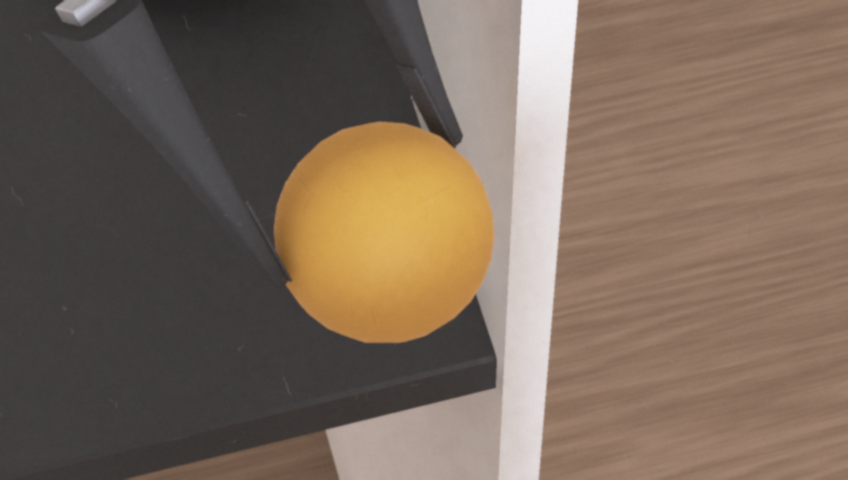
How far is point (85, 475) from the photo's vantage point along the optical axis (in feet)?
3.49

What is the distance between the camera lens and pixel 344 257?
2.698ft

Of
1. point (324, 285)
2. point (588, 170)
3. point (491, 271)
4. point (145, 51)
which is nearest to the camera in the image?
point (145, 51)

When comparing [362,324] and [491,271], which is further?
[491,271]

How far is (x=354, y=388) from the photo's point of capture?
1.07 m

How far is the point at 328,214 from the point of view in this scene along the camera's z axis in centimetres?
82.4

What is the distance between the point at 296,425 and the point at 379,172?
27.7cm

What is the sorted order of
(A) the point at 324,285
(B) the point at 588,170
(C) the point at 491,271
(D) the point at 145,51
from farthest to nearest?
(B) the point at 588,170, (C) the point at 491,271, (A) the point at 324,285, (D) the point at 145,51

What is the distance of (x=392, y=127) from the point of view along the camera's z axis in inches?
33.24

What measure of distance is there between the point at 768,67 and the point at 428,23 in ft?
4.23

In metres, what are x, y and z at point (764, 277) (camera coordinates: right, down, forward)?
(0.301, 0.033, 2.178)

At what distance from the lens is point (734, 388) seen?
2.12m

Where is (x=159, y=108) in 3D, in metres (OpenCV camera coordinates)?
(-0.085, -0.042, 0.789)

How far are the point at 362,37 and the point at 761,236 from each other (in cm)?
108.9

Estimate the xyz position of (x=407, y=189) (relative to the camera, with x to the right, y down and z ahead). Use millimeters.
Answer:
(-6, -17, 824)

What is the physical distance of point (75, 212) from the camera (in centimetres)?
111.6

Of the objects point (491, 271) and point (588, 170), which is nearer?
point (491, 271)

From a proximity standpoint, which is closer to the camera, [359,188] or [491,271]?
[359,188]

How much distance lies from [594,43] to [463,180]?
4.884ft

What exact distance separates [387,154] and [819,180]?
144.9 cm

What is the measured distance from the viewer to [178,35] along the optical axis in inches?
45.94

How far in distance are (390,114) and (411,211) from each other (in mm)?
324

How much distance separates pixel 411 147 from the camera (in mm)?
834
